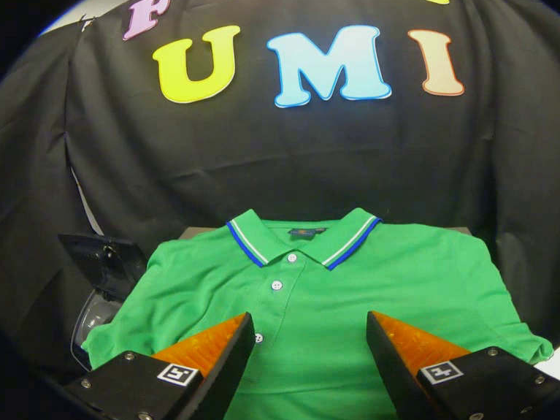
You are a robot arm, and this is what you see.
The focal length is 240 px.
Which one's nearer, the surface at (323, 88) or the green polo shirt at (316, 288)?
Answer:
green polo shirt at (316, 288)
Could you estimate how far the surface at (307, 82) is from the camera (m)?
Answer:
0.628
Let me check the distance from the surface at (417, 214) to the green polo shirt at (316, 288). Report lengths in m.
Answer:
0.734
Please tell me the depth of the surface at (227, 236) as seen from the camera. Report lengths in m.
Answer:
0.287
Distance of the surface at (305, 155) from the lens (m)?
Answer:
0.742
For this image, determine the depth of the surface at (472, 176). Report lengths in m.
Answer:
0.614
